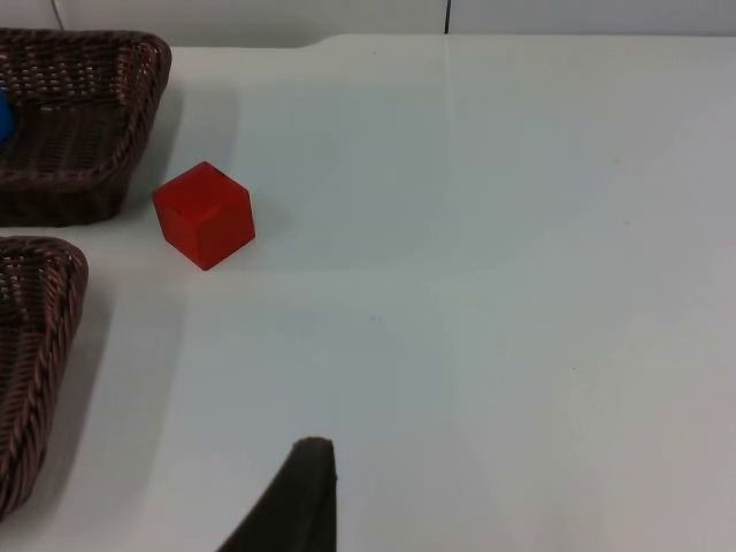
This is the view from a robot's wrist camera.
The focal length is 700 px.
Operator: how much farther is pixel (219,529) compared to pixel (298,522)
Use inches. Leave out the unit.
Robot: 12
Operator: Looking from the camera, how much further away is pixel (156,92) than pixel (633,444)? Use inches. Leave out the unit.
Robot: 5
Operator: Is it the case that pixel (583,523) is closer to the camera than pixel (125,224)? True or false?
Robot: true
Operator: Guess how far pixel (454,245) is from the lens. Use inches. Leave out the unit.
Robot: 21
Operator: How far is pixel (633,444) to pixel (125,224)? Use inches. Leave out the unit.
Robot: 16
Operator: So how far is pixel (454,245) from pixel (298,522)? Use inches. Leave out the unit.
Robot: 18
